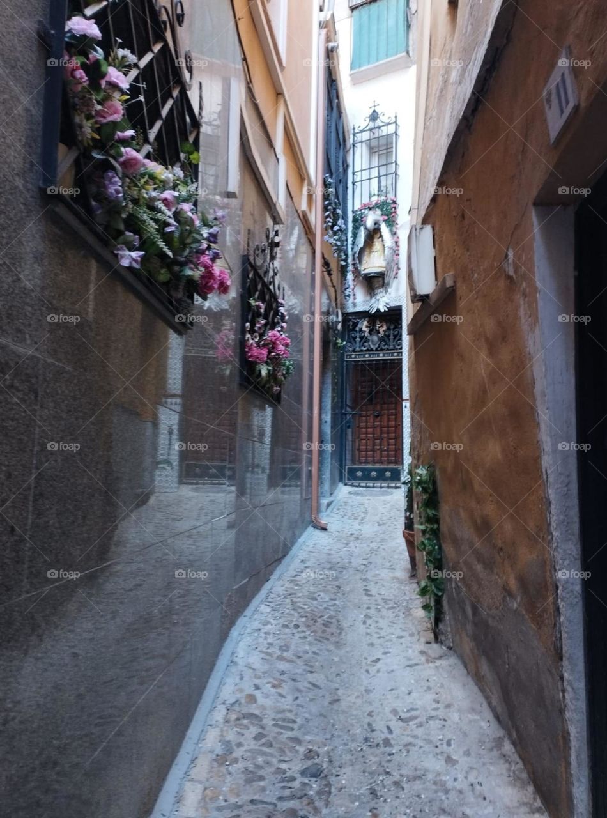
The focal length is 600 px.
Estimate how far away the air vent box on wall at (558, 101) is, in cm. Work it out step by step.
Endpoints: (567, 48), (551, 144)
Actual size ≈ 29.9 cm
Size in pixels = sqrt((567 - 551)^2 + (144 - 48)^2) = 97 px
Depth = focal length * actual size / size in pixels = 600 * 29.9 / 97 = 184.9 cm
